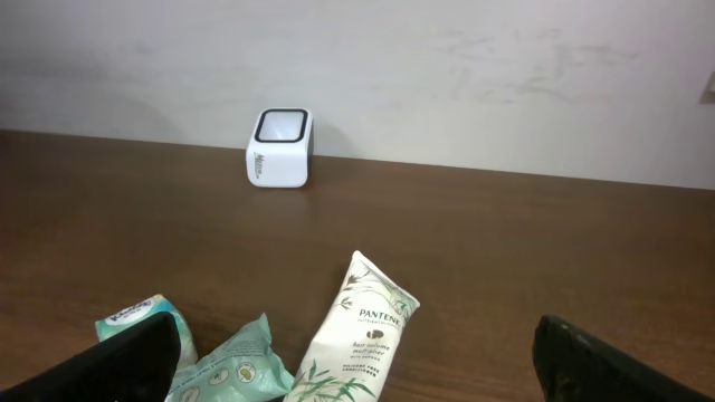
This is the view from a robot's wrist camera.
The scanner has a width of 0.088 metres.
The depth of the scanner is 0.525 metres.
